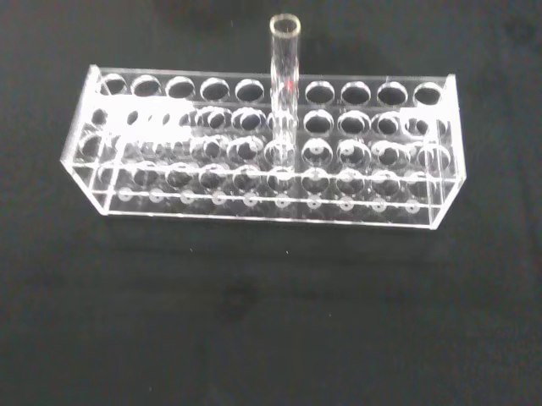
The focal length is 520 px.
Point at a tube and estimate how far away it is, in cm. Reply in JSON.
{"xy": [284, 25], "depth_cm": 27.1}
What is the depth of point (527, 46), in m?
0.45
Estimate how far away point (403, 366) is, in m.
0.33
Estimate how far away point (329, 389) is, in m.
0.33
